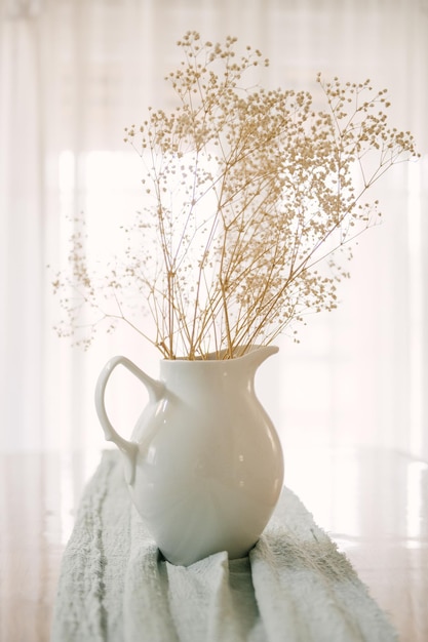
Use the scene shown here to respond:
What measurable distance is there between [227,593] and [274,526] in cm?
27

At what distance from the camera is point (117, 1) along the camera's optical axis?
3143 millimetres

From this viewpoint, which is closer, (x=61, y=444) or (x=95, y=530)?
(x=95, y=530)

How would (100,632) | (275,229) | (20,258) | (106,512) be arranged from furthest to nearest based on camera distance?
(20,258)
(106,512)
(275,229)
(100,632)

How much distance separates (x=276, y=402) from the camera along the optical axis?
3.25 meters

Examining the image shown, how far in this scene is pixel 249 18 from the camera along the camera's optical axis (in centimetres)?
319

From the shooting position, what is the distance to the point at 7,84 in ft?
10.2

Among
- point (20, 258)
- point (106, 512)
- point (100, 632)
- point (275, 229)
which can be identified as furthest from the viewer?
point (20, 258)

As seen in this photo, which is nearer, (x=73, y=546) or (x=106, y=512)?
(x=73, y=546)

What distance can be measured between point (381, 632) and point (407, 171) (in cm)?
290

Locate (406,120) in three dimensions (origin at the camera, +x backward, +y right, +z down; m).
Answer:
(-3.29, 0.85, -0.89)

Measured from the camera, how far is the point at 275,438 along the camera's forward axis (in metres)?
0.88

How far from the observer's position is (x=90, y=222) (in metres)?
3.17

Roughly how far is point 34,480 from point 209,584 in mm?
653

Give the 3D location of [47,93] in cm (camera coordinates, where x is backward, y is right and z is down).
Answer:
(-313, -70, -96)

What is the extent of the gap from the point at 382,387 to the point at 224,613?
9.06ft

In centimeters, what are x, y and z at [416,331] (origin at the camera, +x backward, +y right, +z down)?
(-335, 91, 5)

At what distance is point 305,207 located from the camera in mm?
837

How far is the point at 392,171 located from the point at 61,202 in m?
1.47

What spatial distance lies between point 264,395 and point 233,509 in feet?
7.98

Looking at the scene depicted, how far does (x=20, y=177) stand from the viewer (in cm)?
313

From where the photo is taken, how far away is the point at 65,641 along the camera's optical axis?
629mm
